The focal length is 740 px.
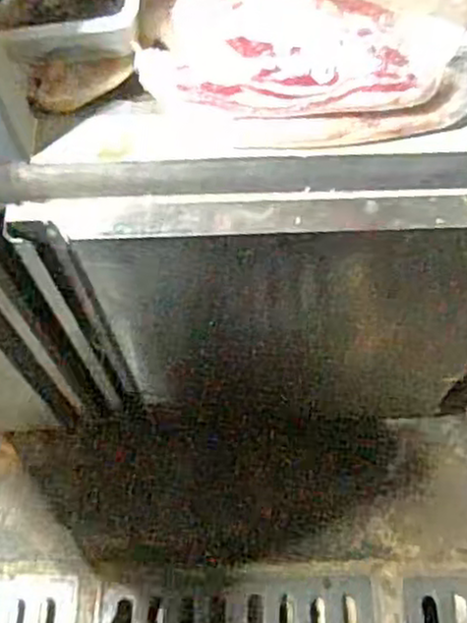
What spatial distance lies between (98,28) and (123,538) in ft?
3.37

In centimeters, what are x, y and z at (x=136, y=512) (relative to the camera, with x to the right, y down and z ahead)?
(-18.4, 38.0, 143.2)

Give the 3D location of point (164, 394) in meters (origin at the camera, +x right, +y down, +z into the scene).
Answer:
(-0.137, 0.165, 1.501)

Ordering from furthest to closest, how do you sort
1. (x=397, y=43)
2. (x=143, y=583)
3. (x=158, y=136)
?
(x=143, y=583) → (x=158, y=136) → (x=397, y=43)

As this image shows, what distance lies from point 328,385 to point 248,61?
3.235 ft

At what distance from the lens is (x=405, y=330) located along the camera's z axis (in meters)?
1.49

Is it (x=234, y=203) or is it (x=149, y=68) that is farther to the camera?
(x=234, y=203)

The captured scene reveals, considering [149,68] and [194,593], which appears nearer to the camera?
[149,68]

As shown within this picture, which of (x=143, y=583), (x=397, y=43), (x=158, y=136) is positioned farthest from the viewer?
(x=143, y=583)

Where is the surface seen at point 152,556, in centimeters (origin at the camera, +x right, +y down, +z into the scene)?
(-15.0, 45.8, 141.6)

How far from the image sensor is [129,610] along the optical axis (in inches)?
54.40

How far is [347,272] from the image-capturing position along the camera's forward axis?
152.2 cm

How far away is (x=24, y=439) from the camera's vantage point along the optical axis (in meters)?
1.47

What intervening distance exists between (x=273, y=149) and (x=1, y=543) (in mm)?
1048

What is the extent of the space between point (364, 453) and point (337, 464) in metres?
0.06

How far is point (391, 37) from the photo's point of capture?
2.075 feet

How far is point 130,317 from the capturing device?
1.52 m

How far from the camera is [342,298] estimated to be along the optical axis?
5.008 feet

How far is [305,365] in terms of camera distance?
1540 millimetres

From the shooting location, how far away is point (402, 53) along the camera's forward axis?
61.8cm

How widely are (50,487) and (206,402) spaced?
13.42 inches

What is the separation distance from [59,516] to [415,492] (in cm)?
68.0
